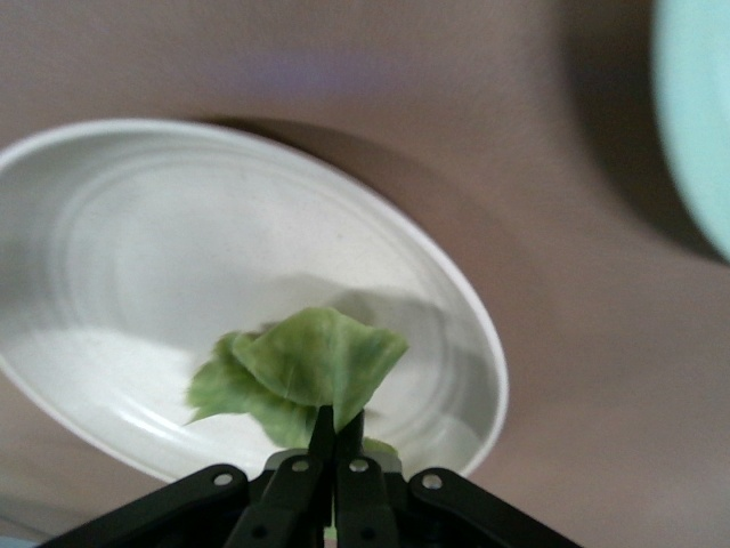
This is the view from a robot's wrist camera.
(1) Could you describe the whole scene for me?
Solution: A black gripper reaches in from the bottom edge and holds a leafy green piece that looks like lettuce over a white dish. The dish rests on a plain brownish surface, with shadows falling around it. Part of a pale turquoise object with a curved edge shows at the upper right.
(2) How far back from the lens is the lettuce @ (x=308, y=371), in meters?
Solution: 0.154
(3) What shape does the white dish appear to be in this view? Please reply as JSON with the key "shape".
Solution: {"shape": "oval"}
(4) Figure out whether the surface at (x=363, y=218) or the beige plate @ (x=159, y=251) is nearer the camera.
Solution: surface at (x=363, y=218)
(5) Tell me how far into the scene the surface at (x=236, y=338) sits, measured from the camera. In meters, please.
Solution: 0.172
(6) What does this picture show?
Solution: It shows a black gripper with a piece of green leaf, apparently lettuce, at a white dish on a brownish surface.
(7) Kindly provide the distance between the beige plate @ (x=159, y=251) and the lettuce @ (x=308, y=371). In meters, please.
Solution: 0.068
